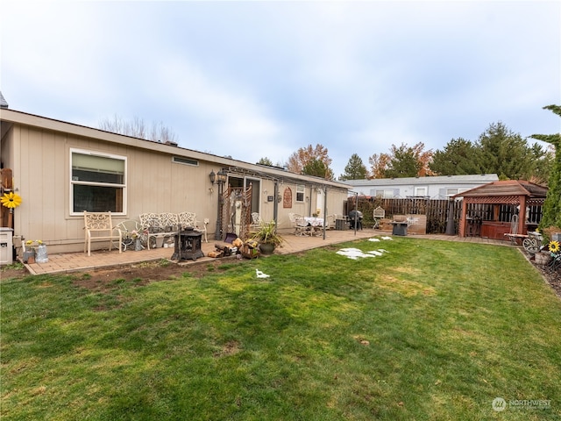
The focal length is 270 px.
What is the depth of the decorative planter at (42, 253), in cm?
477.0
